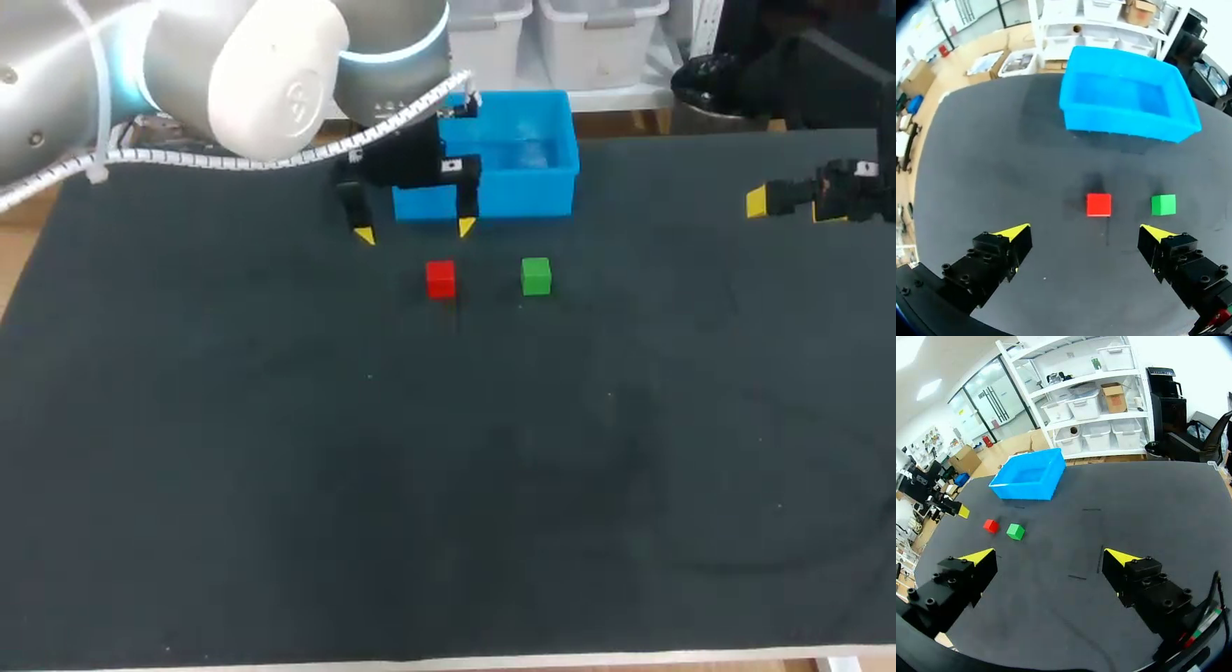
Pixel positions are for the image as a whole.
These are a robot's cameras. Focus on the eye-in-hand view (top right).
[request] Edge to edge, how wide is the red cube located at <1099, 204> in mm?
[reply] 34 mm
